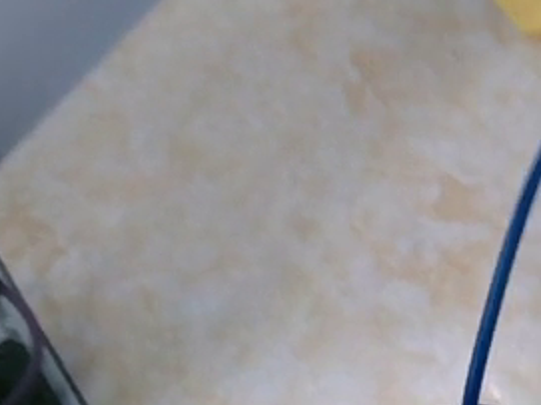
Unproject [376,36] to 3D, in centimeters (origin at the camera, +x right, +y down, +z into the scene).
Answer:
(6.9, -10.6, 56.8)

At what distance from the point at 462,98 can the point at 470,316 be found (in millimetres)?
139

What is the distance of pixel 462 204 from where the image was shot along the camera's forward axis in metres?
0.473

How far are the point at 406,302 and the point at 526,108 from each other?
0.130 m

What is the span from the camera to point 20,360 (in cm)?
59.6

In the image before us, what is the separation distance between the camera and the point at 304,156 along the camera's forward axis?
21.82 inches

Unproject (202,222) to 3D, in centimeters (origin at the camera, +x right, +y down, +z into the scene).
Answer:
(-4.0, 1.4, 57.7)

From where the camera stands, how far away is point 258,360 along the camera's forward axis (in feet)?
1.644

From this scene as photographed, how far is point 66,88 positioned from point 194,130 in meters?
0.198

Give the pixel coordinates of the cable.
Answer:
(504, 272)

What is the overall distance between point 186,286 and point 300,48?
174 millimetres

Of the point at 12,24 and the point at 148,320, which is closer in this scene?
the point at 148,320

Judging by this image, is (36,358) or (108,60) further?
(108,60)

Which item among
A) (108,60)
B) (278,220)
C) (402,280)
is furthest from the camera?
(108,60)

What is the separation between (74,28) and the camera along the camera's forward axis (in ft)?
2.488

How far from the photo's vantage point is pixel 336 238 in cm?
51.1

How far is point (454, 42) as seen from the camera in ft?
1.739

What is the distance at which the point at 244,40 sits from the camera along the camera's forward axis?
634 mm
